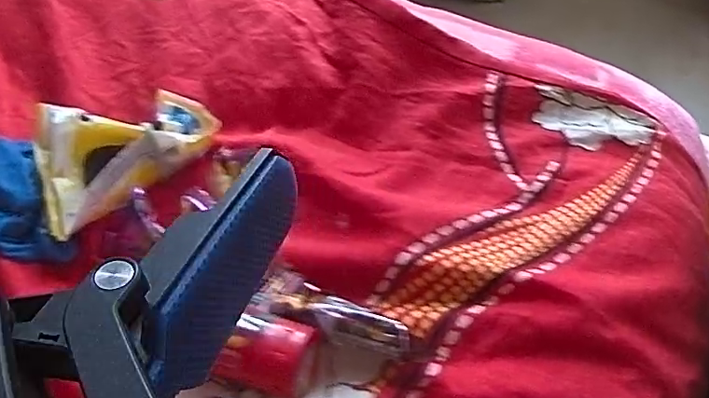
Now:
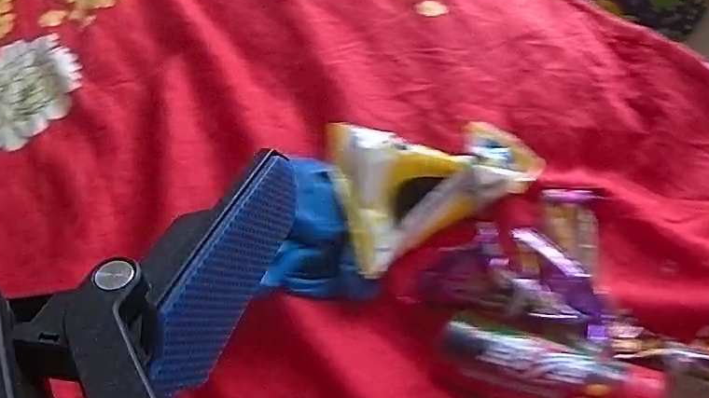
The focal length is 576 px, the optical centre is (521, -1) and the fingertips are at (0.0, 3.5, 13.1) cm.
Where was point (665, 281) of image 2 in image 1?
[338, 235]
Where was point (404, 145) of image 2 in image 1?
[86, 117]
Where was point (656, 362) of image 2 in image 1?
[308, 316]
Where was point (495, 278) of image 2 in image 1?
[152, 235]
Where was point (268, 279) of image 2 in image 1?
out of view
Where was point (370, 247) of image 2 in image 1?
[62, 212]
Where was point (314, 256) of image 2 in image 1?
[18, 222]
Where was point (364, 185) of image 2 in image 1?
[55, 156]
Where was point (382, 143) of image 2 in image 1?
[68, 117]
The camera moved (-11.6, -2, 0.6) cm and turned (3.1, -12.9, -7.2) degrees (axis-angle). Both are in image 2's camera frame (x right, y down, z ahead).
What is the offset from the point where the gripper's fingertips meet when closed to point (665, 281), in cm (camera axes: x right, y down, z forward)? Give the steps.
In image 1: (338, 235)
Lens distortion: too large to triangulate
Depth by eye ≈ 25.1 cm
Right of the camera ≈ 7.0 cm
Down from the camera ≈ 13.8 cm
From the fingertips = (right, down, depth) - fingertips = (7.0, 13.8, 25.1) - (0.0, 3.5, 13.1) = (7.0, 10.3, 12.0) cm
Between the fingers? no
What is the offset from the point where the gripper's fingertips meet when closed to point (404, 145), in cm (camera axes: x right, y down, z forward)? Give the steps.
In image 1: (86, 117)
Lens distortion: too large to triangulate
Depth by eye ≈ 26.0 cm
Right of the camera ≈ -5.5 cm
Down from the camera ≈ 6.9 cm
From the fingertips = (right, down, depth) - fingertips = (-5.5, 6.9, 26.0) - (0.0, 3.5, 13.1) = (-5.5, 3.4, 12.9) cm
Between the fingers? no
